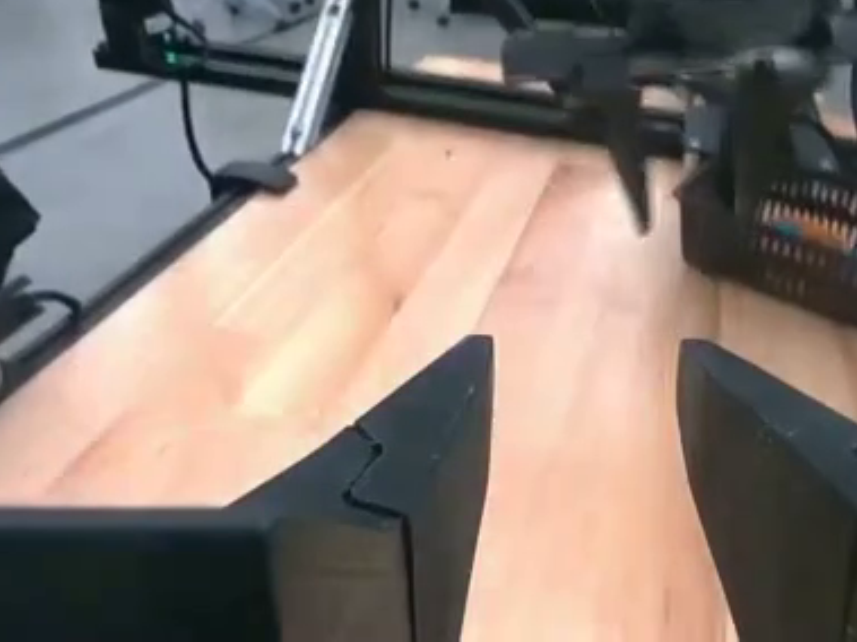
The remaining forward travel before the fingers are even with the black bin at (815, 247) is 30 cm.
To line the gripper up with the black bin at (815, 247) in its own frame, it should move 16 cm right and 10 cm down.
